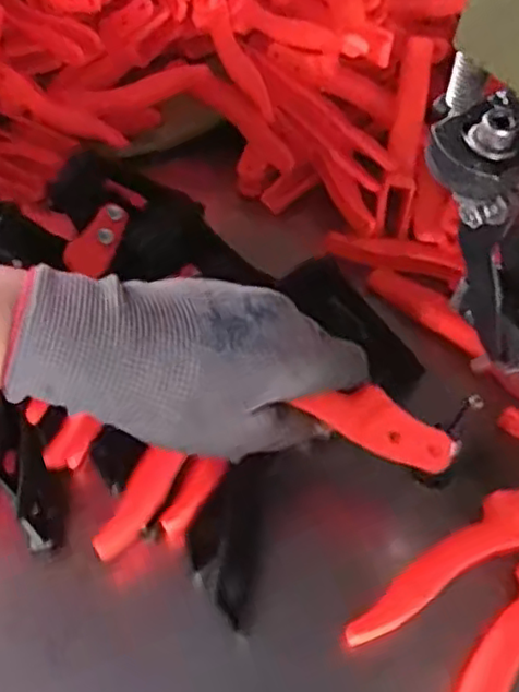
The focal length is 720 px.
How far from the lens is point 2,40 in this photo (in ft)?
1.558

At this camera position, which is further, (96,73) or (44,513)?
(96,73)

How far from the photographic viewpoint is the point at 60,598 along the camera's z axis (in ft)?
1.166

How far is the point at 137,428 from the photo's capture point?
269mm

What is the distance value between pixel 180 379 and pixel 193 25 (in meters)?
0.316

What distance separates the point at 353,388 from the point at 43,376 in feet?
0.446

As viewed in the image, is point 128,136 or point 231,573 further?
point 128,136

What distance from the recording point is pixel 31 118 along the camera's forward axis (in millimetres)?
475

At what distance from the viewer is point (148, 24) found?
18.70 inches

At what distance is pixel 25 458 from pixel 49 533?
3.8 centimetres

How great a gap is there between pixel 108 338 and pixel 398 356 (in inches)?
7.73

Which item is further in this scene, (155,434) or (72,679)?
(72,679)

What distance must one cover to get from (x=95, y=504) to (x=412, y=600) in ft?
0.510

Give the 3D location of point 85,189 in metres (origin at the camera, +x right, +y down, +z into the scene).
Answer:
(-0.106, -0.096, 0.425)

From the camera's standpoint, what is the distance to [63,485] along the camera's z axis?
0.367m

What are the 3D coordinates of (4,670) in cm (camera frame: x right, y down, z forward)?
(-11.7, 14.7, 33.9)

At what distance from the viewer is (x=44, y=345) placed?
9.91 inches

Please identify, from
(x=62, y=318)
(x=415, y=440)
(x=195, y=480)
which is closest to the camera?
(x=62, y=318)

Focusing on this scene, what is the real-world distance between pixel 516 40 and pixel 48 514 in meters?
0.304

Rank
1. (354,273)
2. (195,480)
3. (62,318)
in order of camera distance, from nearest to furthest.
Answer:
(62,318)
(195,480)
(354,273)

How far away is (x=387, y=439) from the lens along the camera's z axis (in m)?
0.320

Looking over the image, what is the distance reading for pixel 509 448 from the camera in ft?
1.308

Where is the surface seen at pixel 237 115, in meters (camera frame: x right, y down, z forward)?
(-0.015, -0.152, 0.459)
